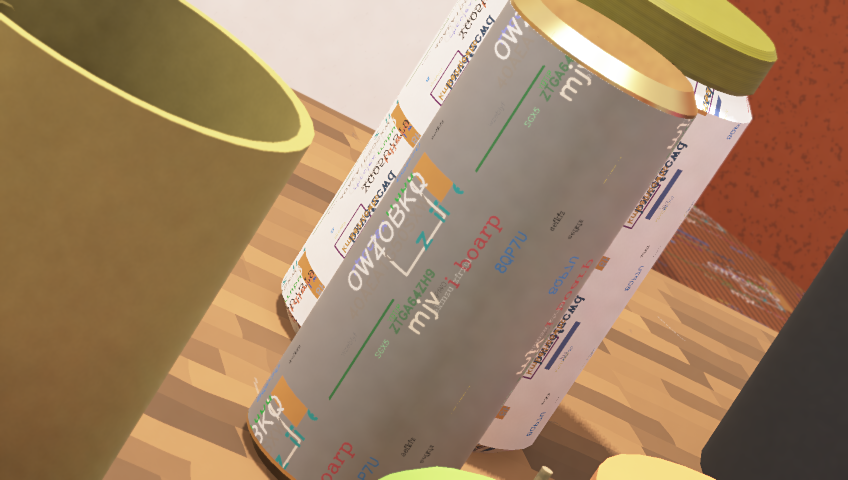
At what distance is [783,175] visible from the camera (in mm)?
4238

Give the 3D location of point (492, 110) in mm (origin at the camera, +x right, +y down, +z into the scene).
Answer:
(16, -30, 596)

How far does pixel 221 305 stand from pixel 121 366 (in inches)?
9.62

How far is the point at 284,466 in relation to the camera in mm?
621

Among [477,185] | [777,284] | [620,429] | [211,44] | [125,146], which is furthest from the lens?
[777,284]

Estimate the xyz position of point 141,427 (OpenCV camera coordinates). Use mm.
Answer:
(-68, 45, 608)

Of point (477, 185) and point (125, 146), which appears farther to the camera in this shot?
point (477, 185)

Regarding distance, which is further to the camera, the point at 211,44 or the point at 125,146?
the point at 211,44

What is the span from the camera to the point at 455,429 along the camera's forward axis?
24.35 inches

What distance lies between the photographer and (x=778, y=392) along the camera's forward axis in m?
0.80

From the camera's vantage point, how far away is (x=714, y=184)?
169.23 inches

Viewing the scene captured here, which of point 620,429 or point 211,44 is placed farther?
point 620,429

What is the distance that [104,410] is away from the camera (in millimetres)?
472

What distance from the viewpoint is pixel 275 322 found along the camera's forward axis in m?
0.72

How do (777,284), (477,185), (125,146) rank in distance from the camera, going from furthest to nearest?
(777,284)
(477,185)
(125,146)

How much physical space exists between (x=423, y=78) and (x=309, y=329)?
0.352 ft

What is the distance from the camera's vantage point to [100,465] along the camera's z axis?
486mm

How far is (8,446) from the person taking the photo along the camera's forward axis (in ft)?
1.52

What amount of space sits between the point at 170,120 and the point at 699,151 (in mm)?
277

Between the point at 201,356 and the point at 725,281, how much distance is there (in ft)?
10.93

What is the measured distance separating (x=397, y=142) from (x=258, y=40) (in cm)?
149.6

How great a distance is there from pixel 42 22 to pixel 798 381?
1.149 ft

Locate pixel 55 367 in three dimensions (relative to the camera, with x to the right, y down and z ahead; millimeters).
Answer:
(-66, 23, 457)
